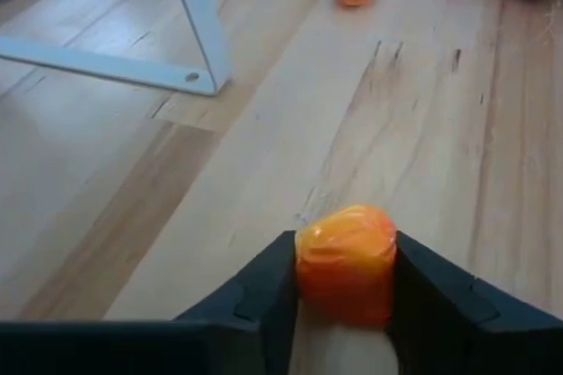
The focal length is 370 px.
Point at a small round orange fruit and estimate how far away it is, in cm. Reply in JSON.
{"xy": [344, 243], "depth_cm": 8.3}
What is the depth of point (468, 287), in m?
0.07
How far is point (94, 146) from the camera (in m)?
0.15
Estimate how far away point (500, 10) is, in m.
0.18
